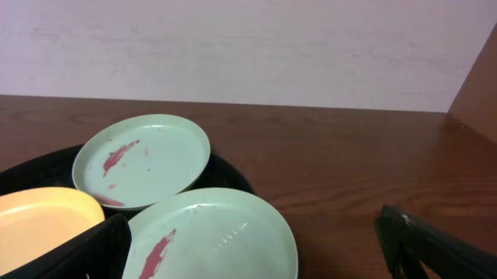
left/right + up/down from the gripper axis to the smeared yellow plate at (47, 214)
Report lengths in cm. left: 22.8 cm and down: 12.7 cm
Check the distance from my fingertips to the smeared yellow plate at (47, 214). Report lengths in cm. approx. 30.1 cm
